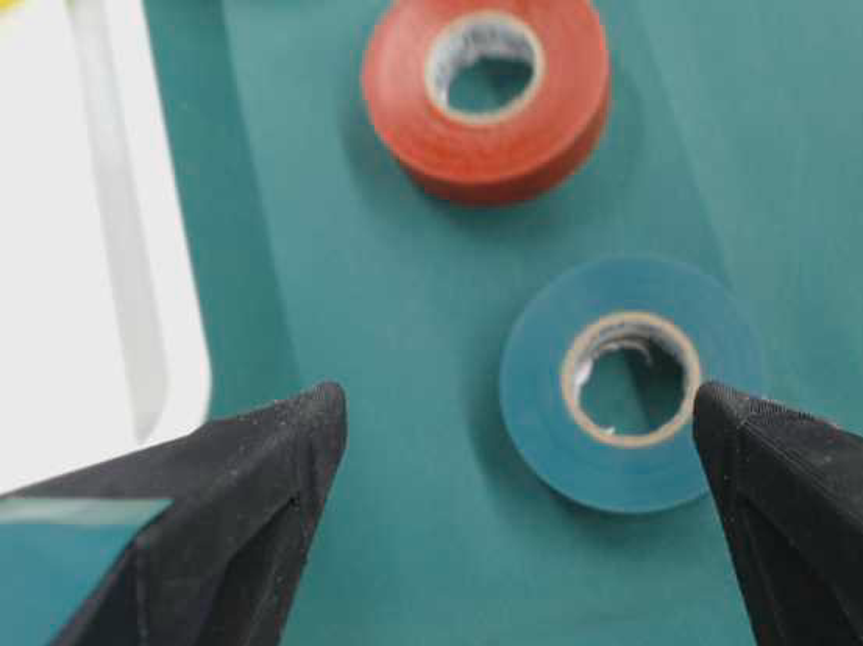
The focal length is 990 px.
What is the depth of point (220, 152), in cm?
32.1
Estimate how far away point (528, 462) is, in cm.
26.4
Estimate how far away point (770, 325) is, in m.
0.280
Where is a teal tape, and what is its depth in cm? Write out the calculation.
Location: (626, 468)
Endpoints: (562, 494), (687, 266)
Size in pixels = √((687 − 562)² + (494 − 266)²) = 260 px
Physical size ≈ 7.1 cm
Depth = focal length × physical size / size in pixels = 990 × 7.1 / 260 = 27.0 cm
